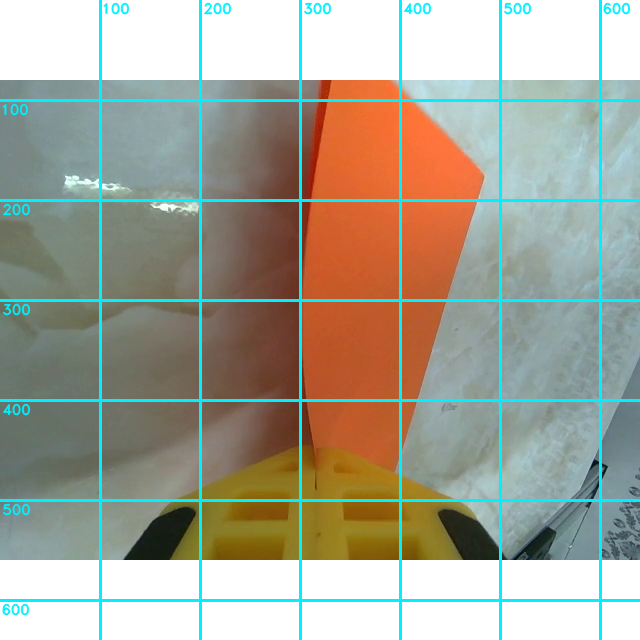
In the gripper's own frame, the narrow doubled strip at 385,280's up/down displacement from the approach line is 3.2 centimetres up.
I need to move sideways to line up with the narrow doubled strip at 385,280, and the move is 2.0 centimetres right.
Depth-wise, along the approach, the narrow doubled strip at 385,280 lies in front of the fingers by 4.2 centimetres.
